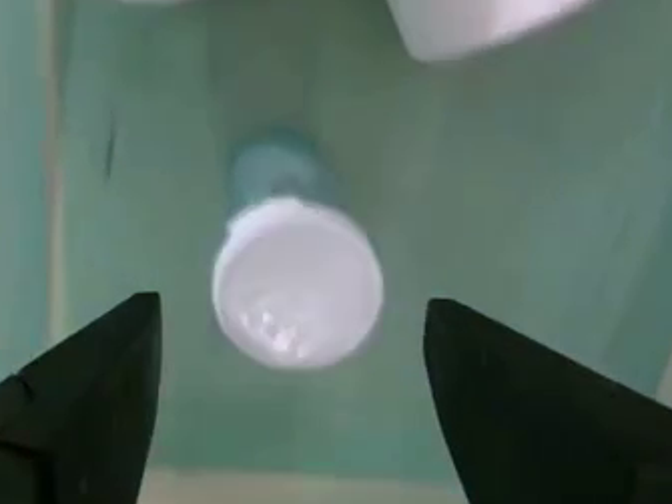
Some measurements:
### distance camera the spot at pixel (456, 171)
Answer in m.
It's 0.165 meters away.

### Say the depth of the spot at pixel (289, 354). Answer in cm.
Its depth is about 10.0 centimeters.

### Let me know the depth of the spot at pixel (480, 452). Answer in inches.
Around 3.6 inches.

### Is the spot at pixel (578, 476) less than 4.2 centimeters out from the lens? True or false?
false

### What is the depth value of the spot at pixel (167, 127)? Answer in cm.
Roughly 15.0 centimeters.

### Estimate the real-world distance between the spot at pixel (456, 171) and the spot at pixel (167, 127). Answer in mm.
Estimated: 71 millimeters.

